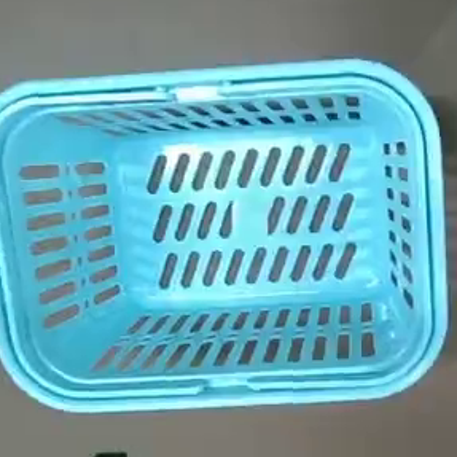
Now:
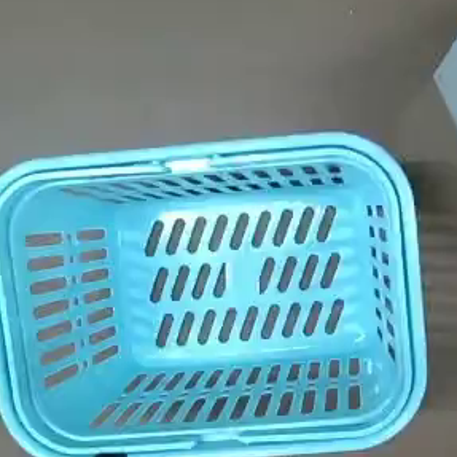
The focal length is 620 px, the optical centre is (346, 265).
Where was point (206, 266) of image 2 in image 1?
[212, 205]
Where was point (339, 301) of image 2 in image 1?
[352, 245]
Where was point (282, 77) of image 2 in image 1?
[296, 1]
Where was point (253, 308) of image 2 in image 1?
[262, 249]
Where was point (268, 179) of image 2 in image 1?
[280, 111]
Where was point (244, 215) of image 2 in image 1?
[252, 151]
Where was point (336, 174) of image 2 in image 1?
[354, 108]
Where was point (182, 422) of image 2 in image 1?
[188, 367]
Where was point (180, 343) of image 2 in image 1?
[185, 284]
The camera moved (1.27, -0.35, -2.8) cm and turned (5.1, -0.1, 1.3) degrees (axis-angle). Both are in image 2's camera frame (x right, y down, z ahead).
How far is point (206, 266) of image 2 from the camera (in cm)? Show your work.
In image 1: (212, 205)
Lens distortion: small
Corrected for the turn = (212, 205) rotated by (-5.1, 0.1, -1.3) degrees = (213, 263)
Shift in x = 213 - 206 = 7 px, too small to triangulate
Estimated depth ~ 62.8 cm
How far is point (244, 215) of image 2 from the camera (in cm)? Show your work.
In image 1: (252, 151)
Lens distortion: small
Corrected for the turn = (252, 151) rotated by (-5.1, 0.1, -1.3) degrees = (252, 209)
Shift in x = 252 - 244 = 8 px, too small to triangulate
Estimated depth ~ 62.2 cm
